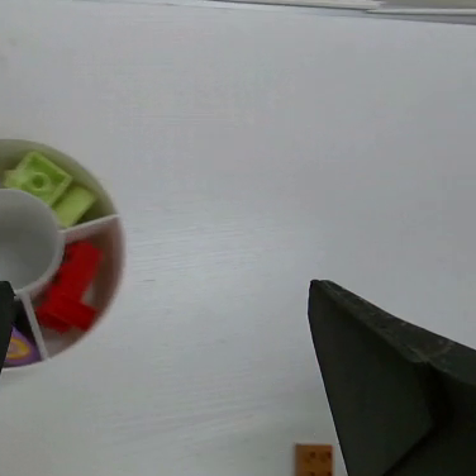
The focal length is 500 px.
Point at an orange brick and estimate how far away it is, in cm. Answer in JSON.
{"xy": [313, 458], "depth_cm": 41.9}
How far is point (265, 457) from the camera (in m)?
0.418
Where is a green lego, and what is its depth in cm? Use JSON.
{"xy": [37, 176], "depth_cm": 33.9}
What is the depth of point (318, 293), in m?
0.141
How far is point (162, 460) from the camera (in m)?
0.394
